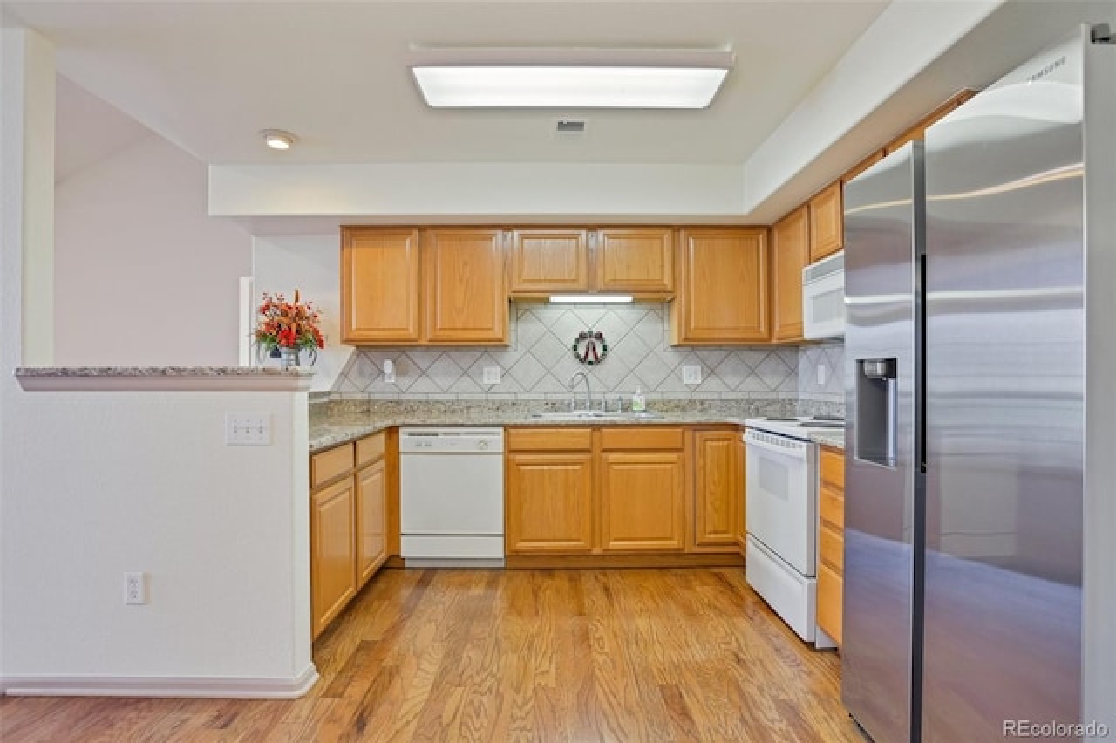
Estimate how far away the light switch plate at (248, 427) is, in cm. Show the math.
Edges: (224, 429), (272, 429)
True span ~ 17.1 cm
Apparent span = 272 - 224 = 48 px
Focal length ~ 570 px
Distance from the camera = focal length * true span / apparent span = 570 * 17.1 / 48 = 203.1 cm
